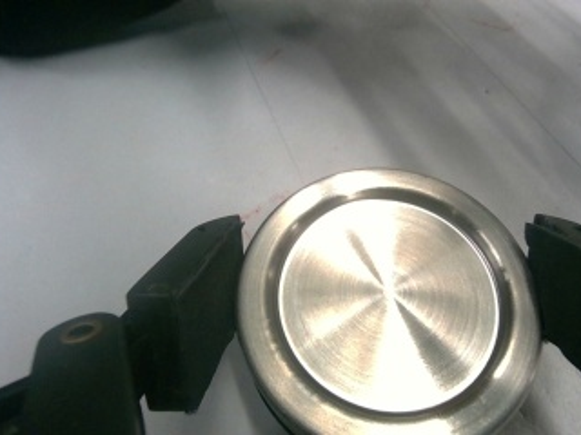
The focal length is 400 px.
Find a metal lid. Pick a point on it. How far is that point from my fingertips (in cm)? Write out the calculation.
Where the fingertips would meet: at (380, 240), depth ≈ 11.2 cm
Metal lid: at (389, 330), depth ≈ 7.6 cm
Ahead = object depth - fingertip depth = 7.6 - 11.2 = -3.6 cm
Right of the fingertips ≈ -0.1 cm
Down from the fingertips ≈ 1.5 cm
Distance = sqrt(ahead^2 + right^2 + down^2) = sqrt((-3.6)^2 + (-0.1)^2 + 1.5^2) = 3.9 cm
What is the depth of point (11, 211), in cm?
12.5
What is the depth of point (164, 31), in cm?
17.4
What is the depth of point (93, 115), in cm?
14.8
